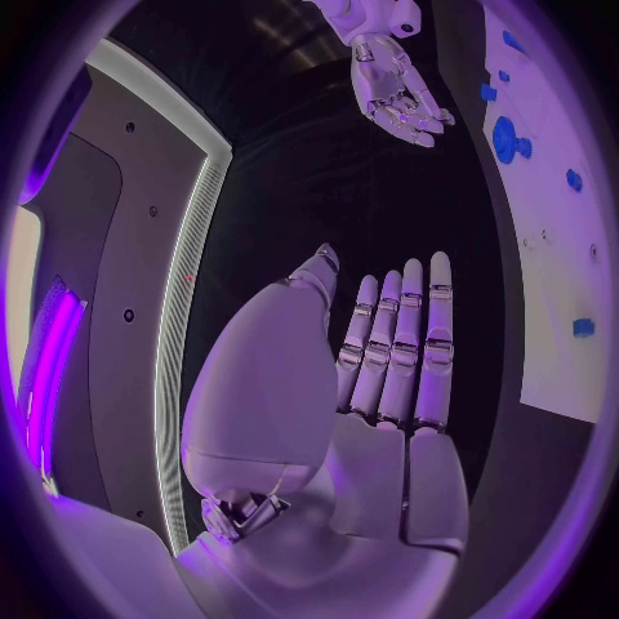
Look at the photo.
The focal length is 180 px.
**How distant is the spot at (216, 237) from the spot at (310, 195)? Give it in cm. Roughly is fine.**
78 cm.

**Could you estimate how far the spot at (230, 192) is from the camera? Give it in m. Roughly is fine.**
1.13 m.

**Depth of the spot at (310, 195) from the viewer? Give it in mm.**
768 mm.

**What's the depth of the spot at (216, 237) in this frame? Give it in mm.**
1123 mm.

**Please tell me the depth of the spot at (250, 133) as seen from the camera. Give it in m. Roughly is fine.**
1.14 m.

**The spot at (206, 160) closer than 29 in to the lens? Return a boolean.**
False

